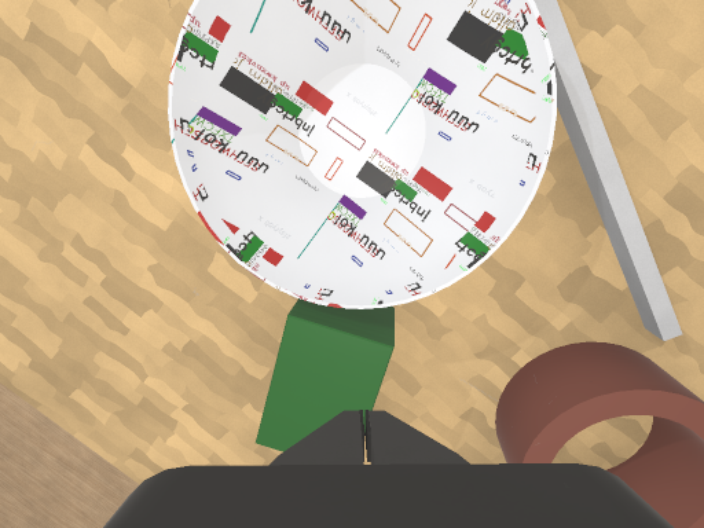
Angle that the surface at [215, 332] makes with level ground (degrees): 0
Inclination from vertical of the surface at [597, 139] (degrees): 90
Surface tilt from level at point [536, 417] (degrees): 90
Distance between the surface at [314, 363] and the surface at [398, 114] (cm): 12.9
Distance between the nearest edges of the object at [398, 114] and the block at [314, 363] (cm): 0.7
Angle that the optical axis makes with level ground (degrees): 74
